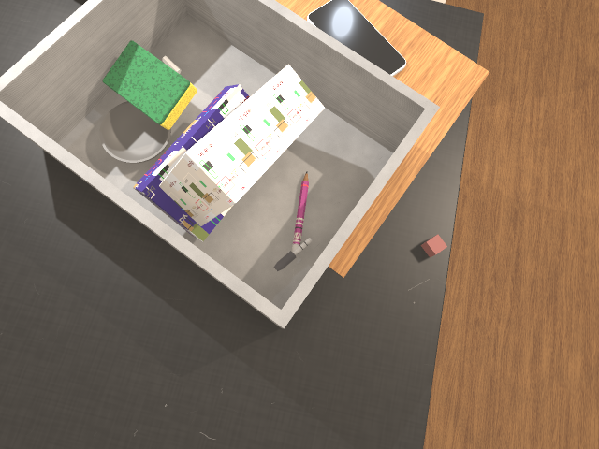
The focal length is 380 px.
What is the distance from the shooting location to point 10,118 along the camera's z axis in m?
0.399

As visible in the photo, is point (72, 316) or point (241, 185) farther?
point (72, 316)

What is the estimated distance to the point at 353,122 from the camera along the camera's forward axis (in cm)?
54.6

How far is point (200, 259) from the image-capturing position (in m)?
0.375

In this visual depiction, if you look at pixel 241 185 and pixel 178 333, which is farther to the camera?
pixel 178 333

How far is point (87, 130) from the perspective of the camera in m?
0.526

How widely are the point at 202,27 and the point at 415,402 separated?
60.1cm

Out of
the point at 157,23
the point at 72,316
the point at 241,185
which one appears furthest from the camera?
the point at 157,23

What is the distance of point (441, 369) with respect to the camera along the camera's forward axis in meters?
1.326

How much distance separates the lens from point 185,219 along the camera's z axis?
45.1 centimetres

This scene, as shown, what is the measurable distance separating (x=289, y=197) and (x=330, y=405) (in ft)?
0.870

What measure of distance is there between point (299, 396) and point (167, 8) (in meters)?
0.546

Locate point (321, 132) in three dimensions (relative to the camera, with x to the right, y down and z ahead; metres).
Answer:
(0.031, -0.132, 0.549)

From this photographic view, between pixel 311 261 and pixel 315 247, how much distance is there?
20 mm

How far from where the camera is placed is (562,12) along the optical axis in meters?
1.769

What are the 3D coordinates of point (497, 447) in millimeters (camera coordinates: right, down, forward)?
(656, 739, 1273)

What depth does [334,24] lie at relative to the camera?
0.592 m
